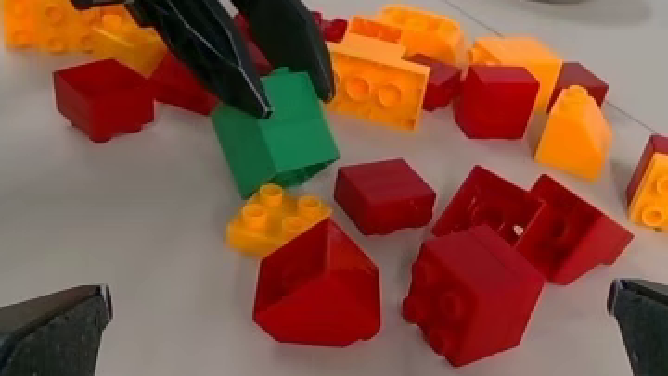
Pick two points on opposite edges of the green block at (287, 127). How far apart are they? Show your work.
Physical size ≈ 4.4 cm
Edges: (223, 153), (326, 112)
Apparent size = √((326 - 223)² + (153 - 112)²) = 111 px
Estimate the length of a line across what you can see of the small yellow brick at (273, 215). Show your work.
Physical size ≈ 3.4 cm
Edges: (227, 245), (304, 196)
Apparent size = √((304 - 227)² + (245 - 196)²) = 91 px
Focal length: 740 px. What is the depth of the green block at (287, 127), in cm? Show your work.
Distance from the camera = focal length · physical size / apparent size = 740 · 4.4 / 111 = 29.3 cm
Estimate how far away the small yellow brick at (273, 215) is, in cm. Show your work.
Distance from the camera = focal length · physical size / apparent size = 740 · 3.4 / 91 = 27.6 cm
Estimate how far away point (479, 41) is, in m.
0.383
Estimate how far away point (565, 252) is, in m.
0.272
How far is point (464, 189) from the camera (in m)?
0.279
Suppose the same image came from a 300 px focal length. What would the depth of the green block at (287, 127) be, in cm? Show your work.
Distance from the camera = focal length · physical size / apparent size = 300 · 4.4 / 111 = 11.9 cm
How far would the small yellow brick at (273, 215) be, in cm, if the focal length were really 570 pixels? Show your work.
Distance from the camera = focal length · physical size / apparent size = 570 · 3.4 / 91 = 21.3 cm
